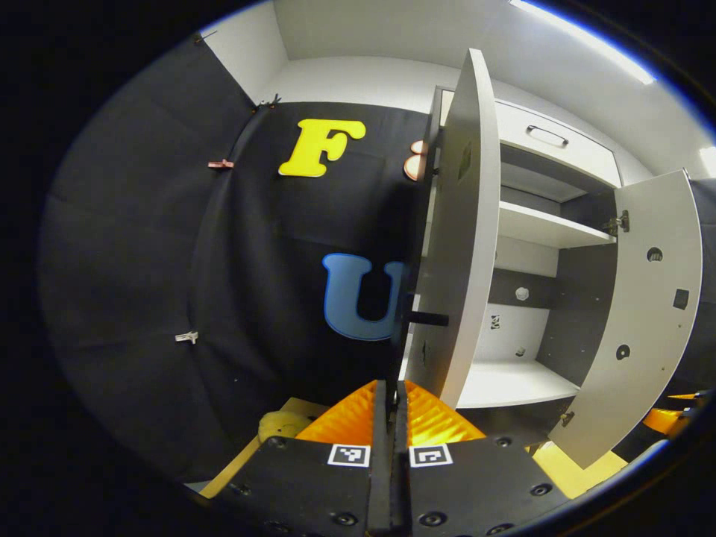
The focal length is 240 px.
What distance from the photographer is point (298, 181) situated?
774 millimetres

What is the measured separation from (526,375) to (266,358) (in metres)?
0.88

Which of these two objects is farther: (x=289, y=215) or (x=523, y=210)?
(x=289, y=215)

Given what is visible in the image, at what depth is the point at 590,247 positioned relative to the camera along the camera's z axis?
1.359 feet

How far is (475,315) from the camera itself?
13.1 cm

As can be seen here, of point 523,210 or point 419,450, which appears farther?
point 523,210

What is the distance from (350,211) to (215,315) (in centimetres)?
65.3

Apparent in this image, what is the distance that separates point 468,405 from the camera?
367mm

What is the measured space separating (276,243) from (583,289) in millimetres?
970

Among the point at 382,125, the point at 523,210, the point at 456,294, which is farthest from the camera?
the point at 382,125

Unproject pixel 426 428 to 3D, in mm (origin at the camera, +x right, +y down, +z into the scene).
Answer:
(27, 78, 78)

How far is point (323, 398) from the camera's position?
78.0cm

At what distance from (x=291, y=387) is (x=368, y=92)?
140.6 centimetres

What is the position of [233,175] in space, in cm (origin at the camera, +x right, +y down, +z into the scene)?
(-48.3, -39.5, 75.7)

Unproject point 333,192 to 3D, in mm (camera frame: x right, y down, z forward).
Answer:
(-87, -290, 763)

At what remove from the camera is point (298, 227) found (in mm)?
772

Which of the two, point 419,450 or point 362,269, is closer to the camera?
point 419,450

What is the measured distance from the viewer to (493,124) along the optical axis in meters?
0.13

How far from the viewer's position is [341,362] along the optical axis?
0.77 m

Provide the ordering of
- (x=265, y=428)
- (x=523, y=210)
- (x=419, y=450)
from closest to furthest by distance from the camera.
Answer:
(x=419, y=450) < (x=523, y=210) < (x=265, y=428)

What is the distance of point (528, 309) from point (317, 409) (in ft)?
2.85

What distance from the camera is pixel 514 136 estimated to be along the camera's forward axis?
33.6 cm

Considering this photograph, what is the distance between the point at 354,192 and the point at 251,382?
2.961 ft
